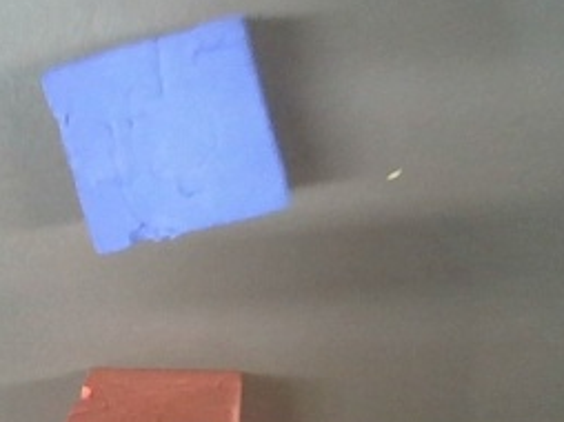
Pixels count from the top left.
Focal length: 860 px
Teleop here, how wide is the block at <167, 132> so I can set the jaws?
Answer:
2.4in.
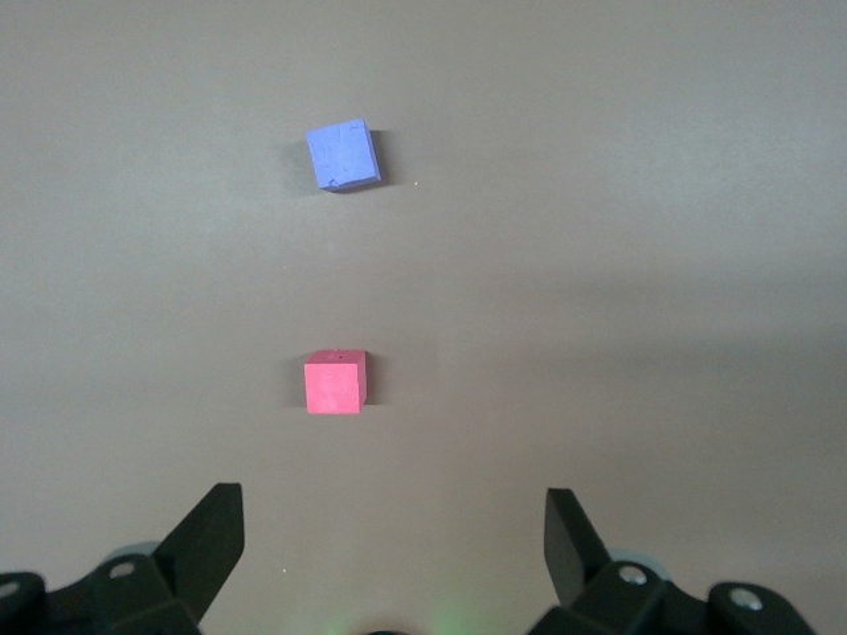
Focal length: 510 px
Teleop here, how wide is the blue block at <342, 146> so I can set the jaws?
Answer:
2.5in.
